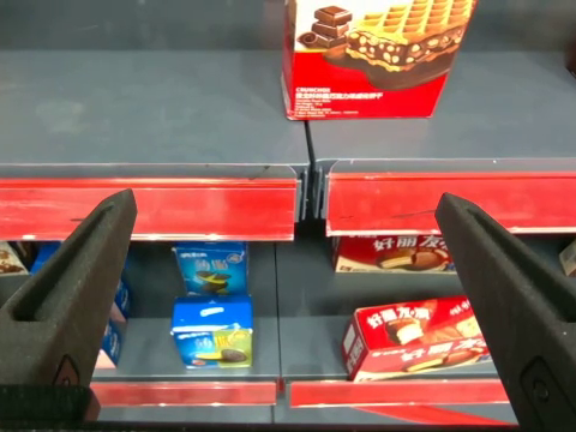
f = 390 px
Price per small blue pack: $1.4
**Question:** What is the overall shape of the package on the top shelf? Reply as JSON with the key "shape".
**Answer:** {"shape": "rectangular box"}

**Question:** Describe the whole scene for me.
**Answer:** A gripper with two dark fingers is facing dark grey store shelves edged with red strips. Packaged snacks sit on the shelves, with one box up top and blue and red packs lower down. Much of the shelf space is empty.

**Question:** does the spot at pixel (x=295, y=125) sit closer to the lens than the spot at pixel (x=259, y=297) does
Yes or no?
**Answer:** yes

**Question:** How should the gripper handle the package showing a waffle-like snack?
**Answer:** Grip it gently by its sides so the cardboard and the snacks inside aren't crushed.

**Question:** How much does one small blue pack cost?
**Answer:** $1.4 per pack

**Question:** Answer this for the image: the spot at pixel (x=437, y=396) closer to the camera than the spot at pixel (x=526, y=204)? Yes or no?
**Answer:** no

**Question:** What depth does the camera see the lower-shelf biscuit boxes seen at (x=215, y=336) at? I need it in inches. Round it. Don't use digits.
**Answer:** nineteen inches

